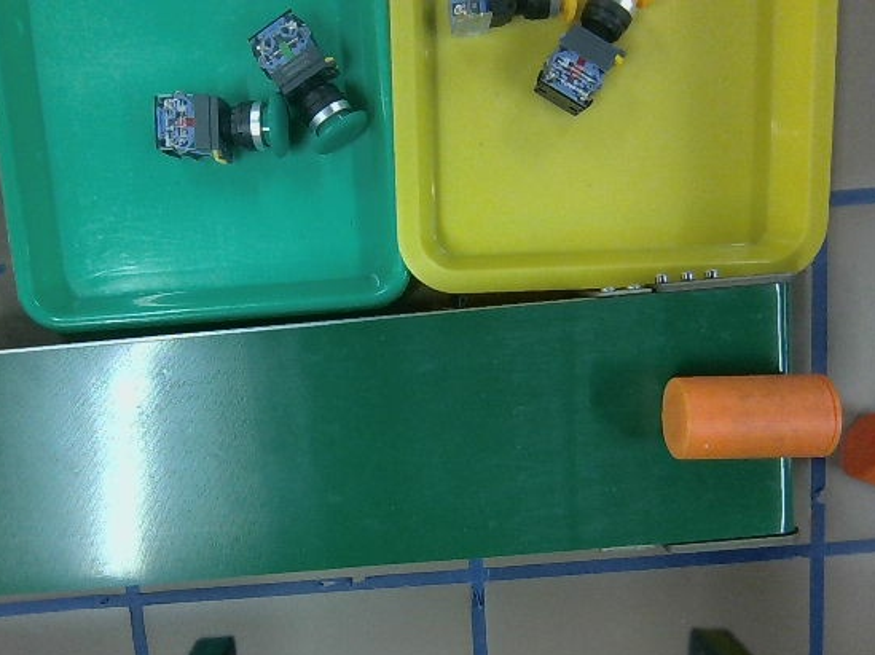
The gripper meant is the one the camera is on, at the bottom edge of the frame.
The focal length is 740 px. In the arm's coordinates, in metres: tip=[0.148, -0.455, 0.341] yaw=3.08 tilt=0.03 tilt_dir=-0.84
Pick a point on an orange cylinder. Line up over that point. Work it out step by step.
Orange cylinder: pixel (759, 415)
Going straight down, the gripper lands at: (435, 438)
Offset right in the image ≈ 0.173 m
Offset up in the image ≈ 0.016 m
Image right, in the arm's axes = (cos(yaw), sin(yaw)) = (cos(3.08), sin(3.08)) = (-0.998, 0.062)
Image up, in the arm's axes = (-sin(yaw), cos(yaw)) = (-0.062, -0.998)
Move = offset right × image right + offset up × image up = 0.173 × (-0.998, 0.062) + 0.016 × (-0.062, -0.998) = (-0.174, -0.005) m
Goal = tip + move = (0.148, -0.455) + (-0.174, -0.005) = (-0.026, -0.460) m
Length of the move = √((-0.174)² + (-0.005)²) = 0.174 m
Lined up before the move (within 0.02 m)? 0.174 ≥ 0.02, so no
